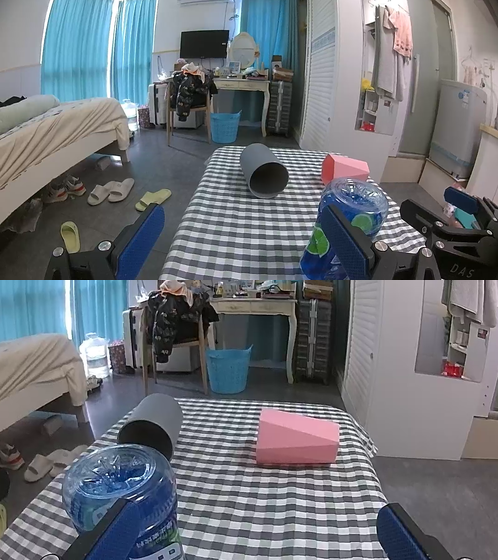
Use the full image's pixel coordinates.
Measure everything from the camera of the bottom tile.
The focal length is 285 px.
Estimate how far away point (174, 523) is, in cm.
15.5
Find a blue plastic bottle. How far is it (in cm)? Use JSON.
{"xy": [156, 541], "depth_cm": 13.9}
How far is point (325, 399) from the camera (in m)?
2.054
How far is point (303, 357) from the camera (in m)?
2.348
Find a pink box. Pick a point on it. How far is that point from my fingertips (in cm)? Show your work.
Where the fingertips would meet: at (261, 497), depth ≈ 12.9 cm
Pink box: at (297, 438), depth ≈ 32.8 cm
Ahead = object depth − fingertip depth = 32.8 − 12.9 = 19.9 cm
Right of the fingertips ≈ 4.3 cm
Down from the fingertips ≈ -1.4 cm
Straight-line distance = √(ahead² + right² + down²) = √(19.9² + 4.3² + (-1.4)²) = 20.4 cm
